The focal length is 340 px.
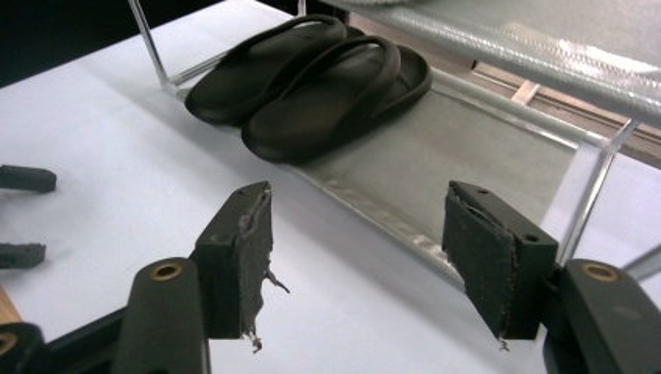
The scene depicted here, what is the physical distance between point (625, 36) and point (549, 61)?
0.063 meters

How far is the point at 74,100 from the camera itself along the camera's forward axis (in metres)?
0.427

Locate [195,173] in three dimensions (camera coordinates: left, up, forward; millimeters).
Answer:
(139, 13, 351)

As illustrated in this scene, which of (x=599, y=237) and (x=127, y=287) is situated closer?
(x=127, y=287)

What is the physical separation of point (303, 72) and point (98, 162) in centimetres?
24.2

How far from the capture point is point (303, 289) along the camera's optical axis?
276 millimetres

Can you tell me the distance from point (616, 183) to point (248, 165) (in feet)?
1.267

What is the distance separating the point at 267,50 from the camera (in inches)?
17.26

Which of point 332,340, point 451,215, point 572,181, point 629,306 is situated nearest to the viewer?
point 629,306

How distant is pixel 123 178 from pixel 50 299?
0.415ft

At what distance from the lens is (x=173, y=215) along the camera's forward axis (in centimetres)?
31.9

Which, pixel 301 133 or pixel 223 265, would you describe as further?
pixel 301 133

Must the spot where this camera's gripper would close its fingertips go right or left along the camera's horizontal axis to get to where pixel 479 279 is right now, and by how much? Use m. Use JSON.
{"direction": "right", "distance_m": 0.028}

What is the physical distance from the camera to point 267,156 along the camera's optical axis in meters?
0.334

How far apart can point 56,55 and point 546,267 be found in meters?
1.068

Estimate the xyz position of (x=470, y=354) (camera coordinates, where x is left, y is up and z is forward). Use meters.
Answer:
(-0.102, -0.123, 0.246)

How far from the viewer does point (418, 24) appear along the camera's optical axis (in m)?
0.171

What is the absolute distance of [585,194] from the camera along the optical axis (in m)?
0.340

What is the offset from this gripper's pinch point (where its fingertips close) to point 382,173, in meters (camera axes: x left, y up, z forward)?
(-0.046, 0.020, 0.238)

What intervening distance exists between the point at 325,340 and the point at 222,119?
0.246 m

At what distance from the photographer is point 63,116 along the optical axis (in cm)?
40.7

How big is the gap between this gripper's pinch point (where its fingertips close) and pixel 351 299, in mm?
180

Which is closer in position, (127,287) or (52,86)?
(127,287)

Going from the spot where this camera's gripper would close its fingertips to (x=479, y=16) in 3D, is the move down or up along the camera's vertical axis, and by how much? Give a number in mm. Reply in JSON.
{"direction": "up", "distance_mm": 99}

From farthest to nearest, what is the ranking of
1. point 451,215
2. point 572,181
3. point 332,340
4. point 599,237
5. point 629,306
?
point 572,181 → point 599,237 → point 332,340 → point 451,215 → point 629,306

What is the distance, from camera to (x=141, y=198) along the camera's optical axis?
33.1cm

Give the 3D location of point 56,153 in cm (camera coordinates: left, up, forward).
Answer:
(29.9, 3.6, 36.8)
